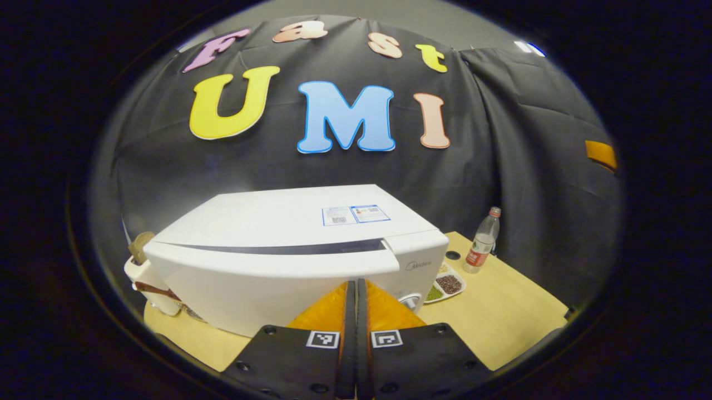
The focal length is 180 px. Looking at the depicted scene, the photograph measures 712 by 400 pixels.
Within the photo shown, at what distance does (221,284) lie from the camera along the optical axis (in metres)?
0.126

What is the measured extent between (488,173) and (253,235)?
1006mm

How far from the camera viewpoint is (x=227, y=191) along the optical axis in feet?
1.575

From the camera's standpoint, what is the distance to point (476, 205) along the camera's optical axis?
2.536 feet

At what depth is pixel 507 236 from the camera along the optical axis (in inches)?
24.91

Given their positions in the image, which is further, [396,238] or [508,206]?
[508,206]

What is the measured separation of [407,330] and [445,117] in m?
0.930

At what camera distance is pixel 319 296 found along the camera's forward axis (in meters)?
0.145

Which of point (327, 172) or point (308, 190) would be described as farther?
point (327, 172)

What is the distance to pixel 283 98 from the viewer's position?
0.477m

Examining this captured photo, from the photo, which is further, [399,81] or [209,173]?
[399,81]

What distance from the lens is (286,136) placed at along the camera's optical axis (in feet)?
1.711

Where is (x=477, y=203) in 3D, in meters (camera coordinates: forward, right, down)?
(0.769, 0.631, -0.004)

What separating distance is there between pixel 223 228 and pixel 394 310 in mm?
241

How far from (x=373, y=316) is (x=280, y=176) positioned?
561 millimetres

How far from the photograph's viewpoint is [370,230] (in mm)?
209

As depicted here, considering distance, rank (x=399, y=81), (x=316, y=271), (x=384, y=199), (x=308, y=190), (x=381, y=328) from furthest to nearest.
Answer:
(x=399, y=81) → (x=308, y=190) → (x=384, y=199) → (x=316, y=271) → (x=381, y=328)

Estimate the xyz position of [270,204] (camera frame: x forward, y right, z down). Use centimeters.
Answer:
(30.7, -16.1, 0.2)

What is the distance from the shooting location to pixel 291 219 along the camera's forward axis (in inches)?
9.42

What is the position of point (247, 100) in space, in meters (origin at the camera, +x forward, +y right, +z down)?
(0.422, -0.371, -0.402)

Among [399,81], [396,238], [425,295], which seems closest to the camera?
[396,238]

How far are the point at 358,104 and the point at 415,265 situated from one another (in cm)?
62.9

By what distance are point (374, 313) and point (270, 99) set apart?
685 mm
